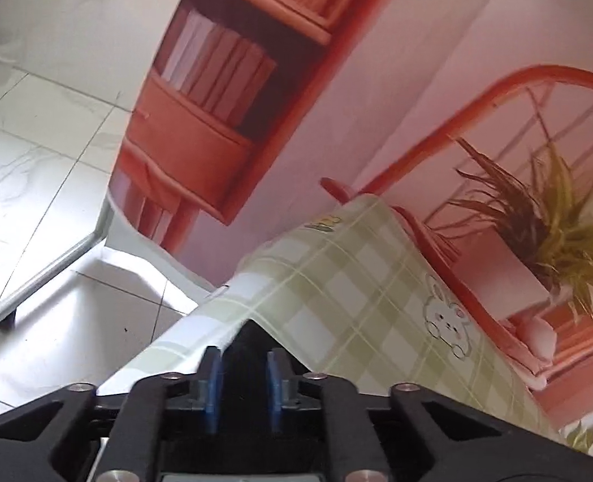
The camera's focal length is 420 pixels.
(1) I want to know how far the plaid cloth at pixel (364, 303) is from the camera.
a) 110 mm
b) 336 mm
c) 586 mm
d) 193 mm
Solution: b
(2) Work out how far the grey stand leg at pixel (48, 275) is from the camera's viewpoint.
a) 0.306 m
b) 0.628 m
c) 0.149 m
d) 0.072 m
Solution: b
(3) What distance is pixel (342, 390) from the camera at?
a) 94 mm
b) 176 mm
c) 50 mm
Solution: a
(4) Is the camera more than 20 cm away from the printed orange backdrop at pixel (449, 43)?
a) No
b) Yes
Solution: b
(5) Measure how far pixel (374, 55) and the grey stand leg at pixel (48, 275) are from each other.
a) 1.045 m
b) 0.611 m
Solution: b
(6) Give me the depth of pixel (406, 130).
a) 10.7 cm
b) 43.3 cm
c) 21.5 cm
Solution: b
